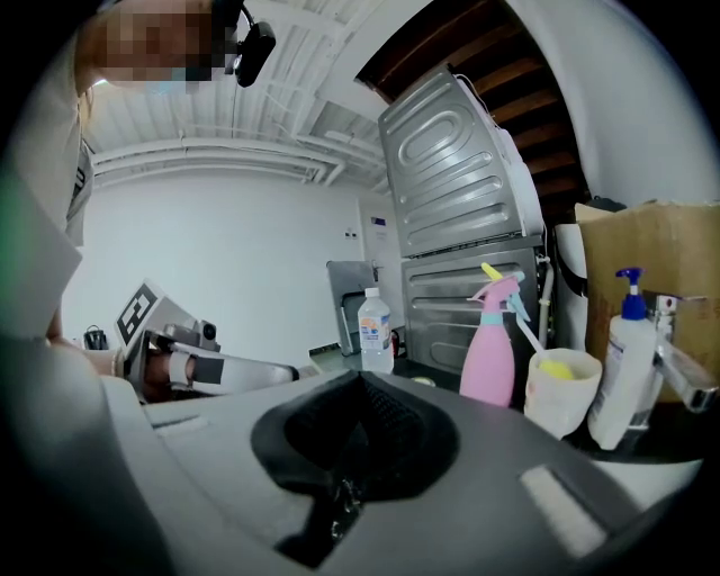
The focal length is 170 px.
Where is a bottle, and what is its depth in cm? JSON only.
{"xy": [374, 315], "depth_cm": 35.3}
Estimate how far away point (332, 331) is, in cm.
205.3
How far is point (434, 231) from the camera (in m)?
0.594
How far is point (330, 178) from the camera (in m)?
2.020
